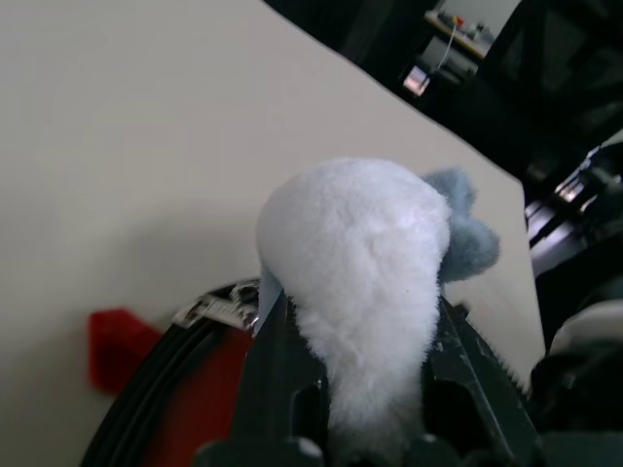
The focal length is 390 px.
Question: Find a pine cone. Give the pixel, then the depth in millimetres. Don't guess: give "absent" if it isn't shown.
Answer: absent

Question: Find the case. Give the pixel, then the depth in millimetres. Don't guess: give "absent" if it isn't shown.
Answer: (200, 399), 110 millimetres

